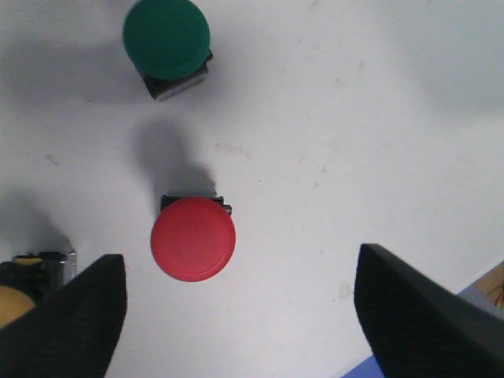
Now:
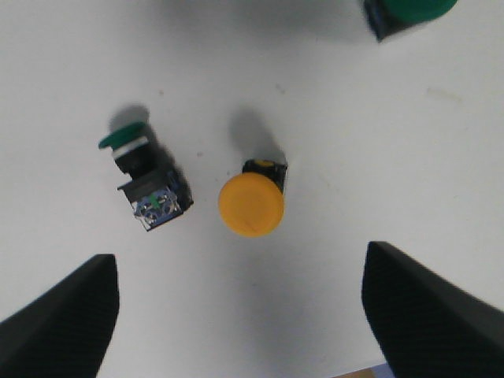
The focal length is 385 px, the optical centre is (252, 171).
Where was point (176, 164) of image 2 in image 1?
out of view
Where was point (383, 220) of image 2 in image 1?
[196, 292]
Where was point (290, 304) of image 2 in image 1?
out of view
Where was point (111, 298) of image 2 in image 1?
on the gripper
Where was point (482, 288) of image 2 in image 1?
[305, 341]
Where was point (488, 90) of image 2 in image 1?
[272, 140]
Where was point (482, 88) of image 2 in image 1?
[266, 140]
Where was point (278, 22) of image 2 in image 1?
[38, 84]
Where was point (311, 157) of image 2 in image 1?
[103, 235]
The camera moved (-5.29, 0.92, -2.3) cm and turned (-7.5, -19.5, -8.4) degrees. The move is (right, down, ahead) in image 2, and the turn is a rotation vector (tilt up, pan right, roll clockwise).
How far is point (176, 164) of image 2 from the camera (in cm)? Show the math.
Match in image 1: out of view, so can't triangulate
Depth by eye ≈ 30.6 cm
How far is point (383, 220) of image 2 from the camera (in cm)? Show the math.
Match in image 1: (196, 292)
Lens distortion: small
Corrected for the turn = (196, 292) rotated by (7.5, 19.5, 8.4) degrees = (315, 239)
Disparity in x = 315 - 383 = -68 px
Pixels from centre = 315 - 252 = 63 px
Depth = (focal length · move right - pixels from centre · move ahead) / disparity = (385 · (-5.29) - 63 · (-2.3)) / (-68) = (-2036.65 - (-144.9)) / (-68) = -1891.75 / (-68) = 27.8 cm
